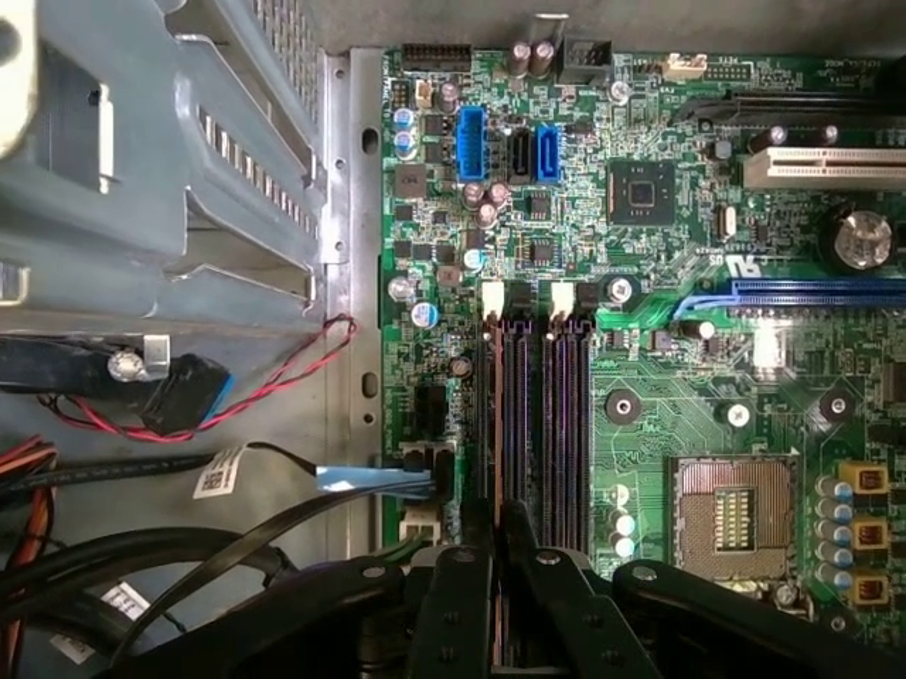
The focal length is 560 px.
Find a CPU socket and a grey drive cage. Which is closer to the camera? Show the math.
CPU socket: pixel (729, 515), depth ≈ 18.9 cm
Grey drive cage: pixel (140, 169), depth ≈ 6.6 cm
Depths: 6.6 < 18.9
Closer to the camera: grey drive cage
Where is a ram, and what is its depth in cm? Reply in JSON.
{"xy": [494, 425], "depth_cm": 17.8}
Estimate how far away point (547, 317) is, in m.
0.18
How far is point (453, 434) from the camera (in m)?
0.18
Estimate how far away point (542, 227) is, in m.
0.19
